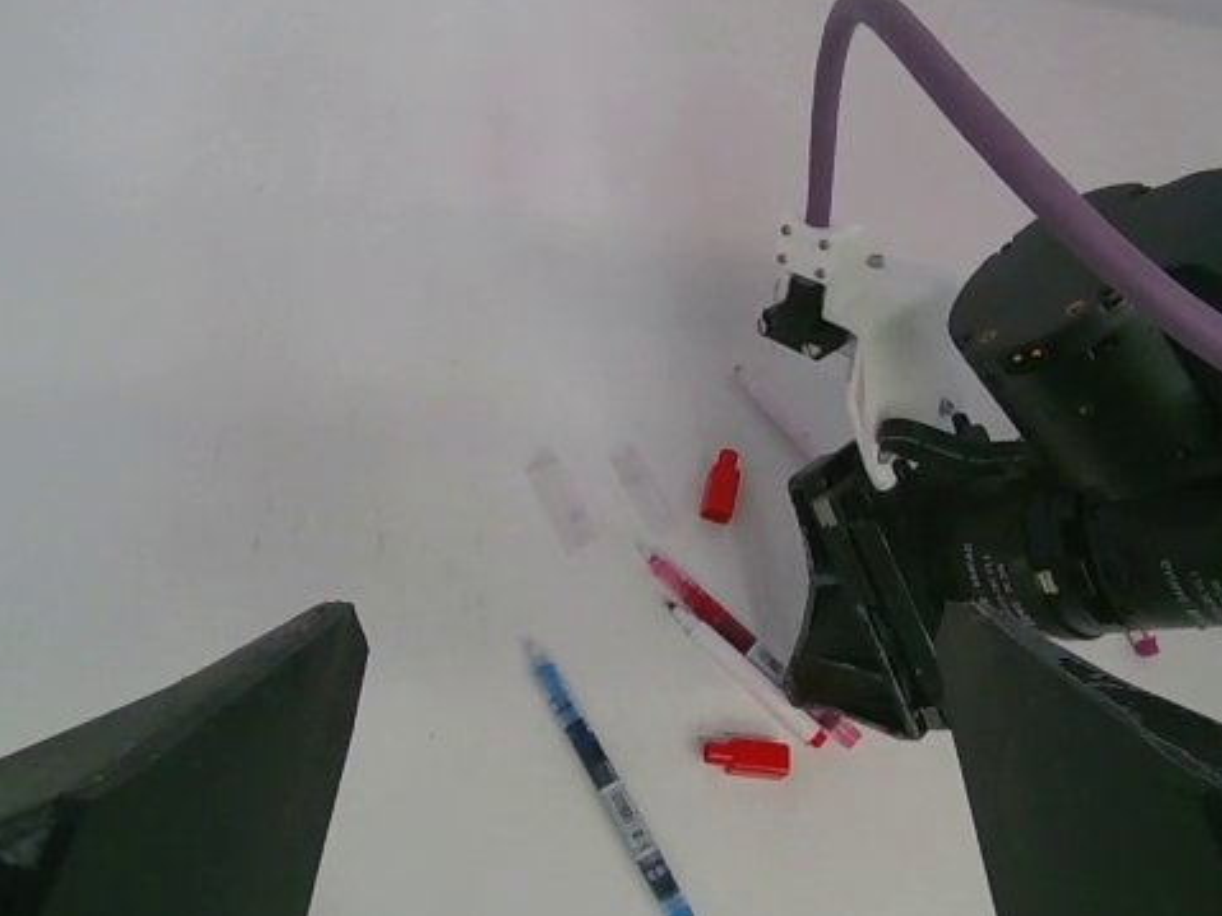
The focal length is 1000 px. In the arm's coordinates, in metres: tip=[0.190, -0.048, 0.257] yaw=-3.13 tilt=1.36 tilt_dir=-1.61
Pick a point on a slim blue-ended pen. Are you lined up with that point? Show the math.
Slim blue-ended pen: pixel (636, 835)
Spot straight below the gripper: (497, 861)
Offset right in the picture ≈ 0.051 m
Offset up in the picture ≈ 0.009 m
Picture right, in the arm's axes = (cos(yaw), sin(yaw)) = (cos(-3.13), sin(-3.13)) = (-1.000, -0.012)
Picture up, in the arm's axes = (-sin(yaw), cos(yaw)) = (0.012, -1.000)
Move = offset right × picture right + offset up × picture up = 0.051 × (-1.000, -0.012) + 0.009 × (0.012, -1.000) = (-0.051, -0.010) m
Goal = tip + move = (0.190, -0.048) + (-0.051, -0.010) = (0.139, -0.058) m
Length of the move = √((-0.051)² + (-0.010)²) = 0.052 m
Lined up (within 0.02 m)? 0.052 ≥ 0.02, so no
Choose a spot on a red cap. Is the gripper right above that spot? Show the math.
Red cap: pixel (743, 756)
Spot straight below the gripper: (497, 861)
Offset right in the picture ≈ 0.094 m
Offset up in the picture ≈ 0.040 m
Picture right, in the arm's axes = (cos(yaw), sin(yaw)) = (cos(-3.13), sin(-3.13)) = (-1.000, -0.012)
Picture up, in the arm's axes = (-sin(yaw), cos(yaw)) = (0.012, -1.000)
Move = offset right × picture right + offset up × picture up = 0.094 × (-1.000, -0.012) + 0.040 × (0.012, -1.000) = (-0.094, -0.041) m
Goal = tip + move = (0.190, -0.048) + (-0.094, -0.041) = (0.096, -0.089) m
Length of the move = √((-0.094)² + (-0.041)²) = 0.103 m
Lined up (within 0.02 m)? 0.103 ≥ 0.02, so no
